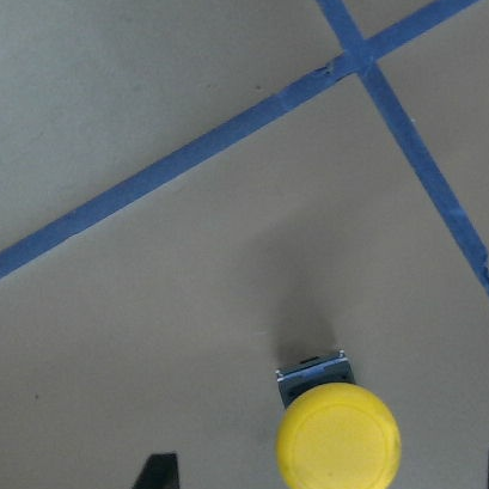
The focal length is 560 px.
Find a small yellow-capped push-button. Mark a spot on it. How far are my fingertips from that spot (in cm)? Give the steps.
Where the fingertips would meet: at (330, 469), depth ≈ 16.0 cm
Small yellow-capped push-button: at (338, 441), depth ≈ 17.3 cm
Ahead = object depth - fingertip depth = 17.3 - 16.0 = 1.3 cm
Right of the fingertips ≈ 0.4 cm
Down from the fingertips ≈ -0.4 cm
Total distance = sqrt(ahead^2 + right^2 + down^2) = sqrt(1.3^2 + 0.4^2 + (-0.4)^2) = 1.4 cm
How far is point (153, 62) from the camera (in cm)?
24.6
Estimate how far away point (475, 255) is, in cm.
24.6
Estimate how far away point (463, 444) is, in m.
0.245
